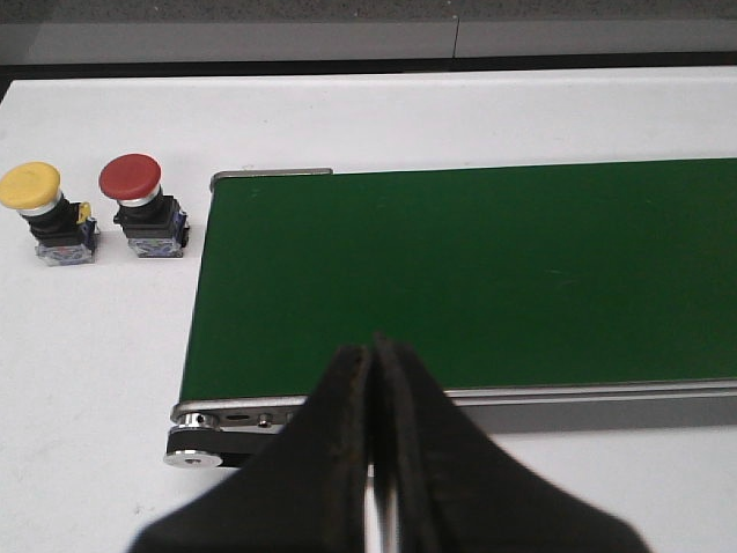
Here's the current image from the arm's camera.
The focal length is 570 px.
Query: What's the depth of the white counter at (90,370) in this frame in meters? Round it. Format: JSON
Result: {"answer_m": 0.37}
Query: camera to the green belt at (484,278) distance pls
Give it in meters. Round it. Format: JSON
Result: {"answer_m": 0.32}
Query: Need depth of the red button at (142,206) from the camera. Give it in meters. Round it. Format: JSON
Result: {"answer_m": 0.37}
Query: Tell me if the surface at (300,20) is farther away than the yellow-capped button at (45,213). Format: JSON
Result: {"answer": true}
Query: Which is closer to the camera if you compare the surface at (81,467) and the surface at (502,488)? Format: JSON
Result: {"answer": "surface at (502,488)"}
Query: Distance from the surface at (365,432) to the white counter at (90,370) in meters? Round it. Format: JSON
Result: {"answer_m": 0.33}
